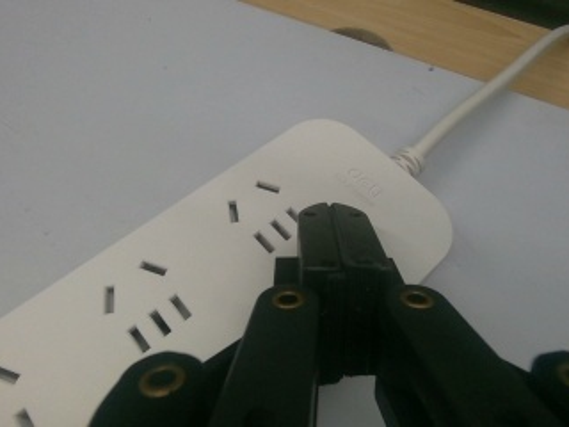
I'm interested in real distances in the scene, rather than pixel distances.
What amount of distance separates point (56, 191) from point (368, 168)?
123 mm

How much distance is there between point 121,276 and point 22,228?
2.71 inches

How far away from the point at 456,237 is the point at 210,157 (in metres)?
0.11

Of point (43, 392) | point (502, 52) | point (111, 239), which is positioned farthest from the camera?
point (502, 52)

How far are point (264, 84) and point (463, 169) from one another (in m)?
0.10

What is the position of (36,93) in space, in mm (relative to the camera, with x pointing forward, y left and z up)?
(181, 116, 56)

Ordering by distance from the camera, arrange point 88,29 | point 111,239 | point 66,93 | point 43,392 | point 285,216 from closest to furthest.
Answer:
point 43,392, point 285,216, point 111,239, point 66,93, point 88,29

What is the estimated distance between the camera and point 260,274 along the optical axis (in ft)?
0.36

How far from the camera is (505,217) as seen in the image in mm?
157

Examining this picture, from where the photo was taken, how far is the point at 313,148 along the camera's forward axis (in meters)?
0.13

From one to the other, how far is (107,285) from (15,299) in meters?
0.05

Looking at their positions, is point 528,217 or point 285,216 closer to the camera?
point 285,216

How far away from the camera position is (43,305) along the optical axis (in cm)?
10.2

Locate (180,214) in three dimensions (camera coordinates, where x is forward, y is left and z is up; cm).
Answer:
(11.8, 3.1, 0.0)

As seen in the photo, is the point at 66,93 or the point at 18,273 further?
the point at 66,93

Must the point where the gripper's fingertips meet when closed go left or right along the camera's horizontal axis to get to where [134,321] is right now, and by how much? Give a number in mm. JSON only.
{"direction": "left", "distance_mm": 49}

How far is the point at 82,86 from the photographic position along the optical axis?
0.18 meters

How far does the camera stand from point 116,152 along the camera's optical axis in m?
0.17

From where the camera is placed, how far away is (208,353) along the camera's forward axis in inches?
3.87

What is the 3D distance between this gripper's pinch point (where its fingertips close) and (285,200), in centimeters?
1.7

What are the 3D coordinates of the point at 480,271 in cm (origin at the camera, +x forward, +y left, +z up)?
(14.4, -7.4, -2.2)

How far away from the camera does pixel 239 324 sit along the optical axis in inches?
4.02

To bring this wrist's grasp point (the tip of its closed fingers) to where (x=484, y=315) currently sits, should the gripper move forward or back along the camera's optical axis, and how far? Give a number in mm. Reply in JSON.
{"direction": "forward", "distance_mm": 23}

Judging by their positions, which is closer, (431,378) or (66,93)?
(431,378)

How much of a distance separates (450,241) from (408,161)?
39mm

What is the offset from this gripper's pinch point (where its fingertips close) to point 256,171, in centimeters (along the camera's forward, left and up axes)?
(1.4, 1.9, 2.0)

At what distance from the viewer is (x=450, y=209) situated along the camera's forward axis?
6.20 inches
